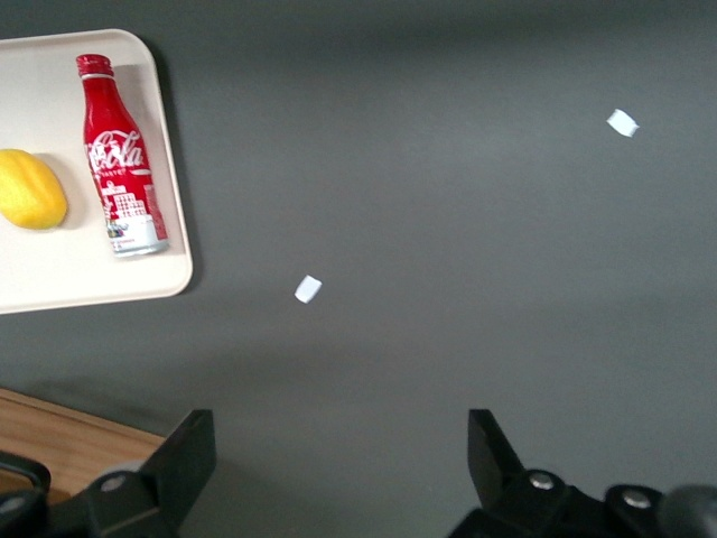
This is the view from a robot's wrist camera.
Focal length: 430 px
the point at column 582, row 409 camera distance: 0.517 metres
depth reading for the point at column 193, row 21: 0.421 metres
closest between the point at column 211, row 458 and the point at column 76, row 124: the point at column 211, row 458
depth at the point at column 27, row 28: 0.420 metres
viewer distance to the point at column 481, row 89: 0.440 metres
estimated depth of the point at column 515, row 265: 0.479 metres
